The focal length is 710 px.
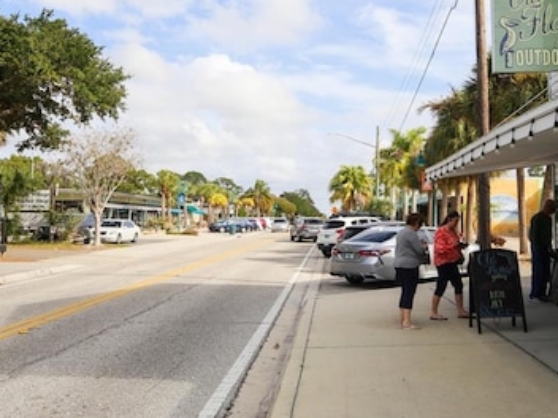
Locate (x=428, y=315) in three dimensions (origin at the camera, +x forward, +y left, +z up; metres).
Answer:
(11.26, -2.40, -1.71)

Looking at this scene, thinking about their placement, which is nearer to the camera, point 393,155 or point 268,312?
point 268,312

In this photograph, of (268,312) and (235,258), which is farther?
(235,258)

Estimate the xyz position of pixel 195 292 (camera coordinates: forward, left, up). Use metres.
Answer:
(16.10, 1.86, -1.87)

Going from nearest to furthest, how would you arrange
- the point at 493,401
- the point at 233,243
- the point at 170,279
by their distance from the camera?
1. the point at 493,401
2. the point at 170,279
3. the point at 233,243

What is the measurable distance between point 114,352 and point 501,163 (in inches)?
338

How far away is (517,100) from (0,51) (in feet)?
54.7

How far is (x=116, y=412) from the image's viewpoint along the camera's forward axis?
6317 millimetres

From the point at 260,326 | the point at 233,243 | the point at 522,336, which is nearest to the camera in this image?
the point at 522,336

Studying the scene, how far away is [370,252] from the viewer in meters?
16.5

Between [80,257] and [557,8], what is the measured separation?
2513 cm

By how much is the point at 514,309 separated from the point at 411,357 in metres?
2.08

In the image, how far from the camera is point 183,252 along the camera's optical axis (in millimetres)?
33835

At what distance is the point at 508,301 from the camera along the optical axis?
9.34 metres

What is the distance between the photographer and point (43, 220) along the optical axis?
149 feet

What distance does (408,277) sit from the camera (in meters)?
10.00

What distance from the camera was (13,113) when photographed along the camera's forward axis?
2291 cm

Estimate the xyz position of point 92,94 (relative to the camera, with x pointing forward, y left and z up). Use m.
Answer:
(21.99, 5.72, 3.55)

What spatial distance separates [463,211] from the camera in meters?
41.2

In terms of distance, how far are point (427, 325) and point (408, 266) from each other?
94 centimetres

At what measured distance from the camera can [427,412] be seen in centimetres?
578

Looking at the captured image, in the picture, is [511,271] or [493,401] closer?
[493,401]

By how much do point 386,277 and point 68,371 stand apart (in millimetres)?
9768
